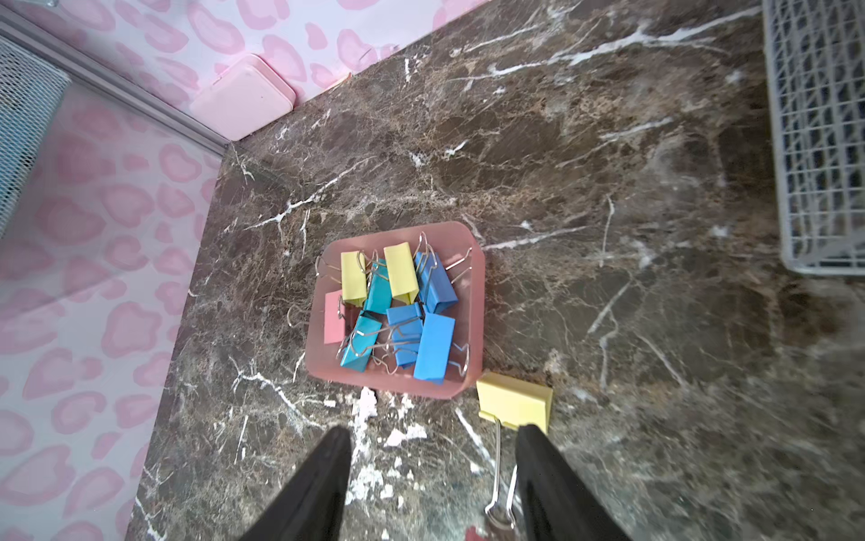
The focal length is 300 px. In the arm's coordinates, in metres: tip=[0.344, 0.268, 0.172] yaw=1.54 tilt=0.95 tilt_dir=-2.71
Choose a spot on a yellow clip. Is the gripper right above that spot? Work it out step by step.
Yellow clip: at (515, 401)
Going straight down, the gripper lands at: (538, 415)
Gap right in the picture ≈ -0.014 m
Gap up in the picture ≈ 0.009 m
Picture right, in the arm's axes = (cos(yaw), sin(yaw)) = (cos(1.54), sin(1.54)) = (0.031, 1.000)
Picture up, in the arm's axes = (-sin(yaw), cos(yaw)) = (-1.000, 0.031)
Move = gap right × picture right + gap up × picture up = -0.014 × (0.031, 1.000) + 0.009 × (-1.000, 0.031) = (-0.009, -0.014) m
Target = tip + move = (0.344, 0.268) + (-0.009, -0.014) = (0.335, 0.254) m
Distance to move = √((-0.009)² + (-0.014)²) = 0.017 m
Lined up (within 0.02 m)? 0.017 < 0.02, so yes
